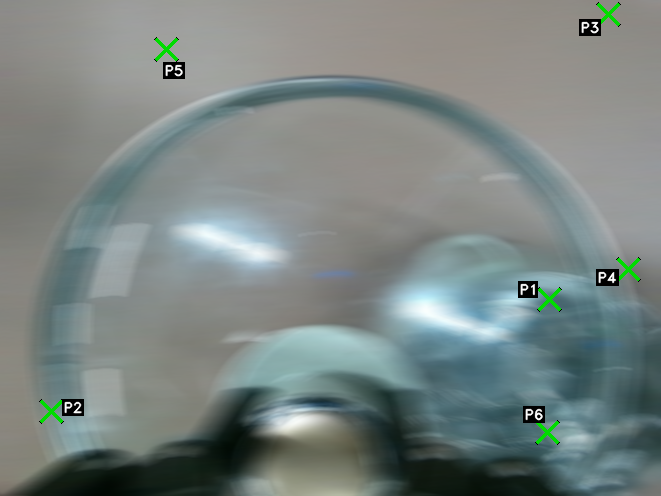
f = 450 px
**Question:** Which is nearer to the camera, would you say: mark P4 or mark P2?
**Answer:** Mark P2

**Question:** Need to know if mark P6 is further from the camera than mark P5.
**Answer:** No

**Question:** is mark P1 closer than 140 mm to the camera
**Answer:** No

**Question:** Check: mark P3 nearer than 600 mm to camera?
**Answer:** Yes

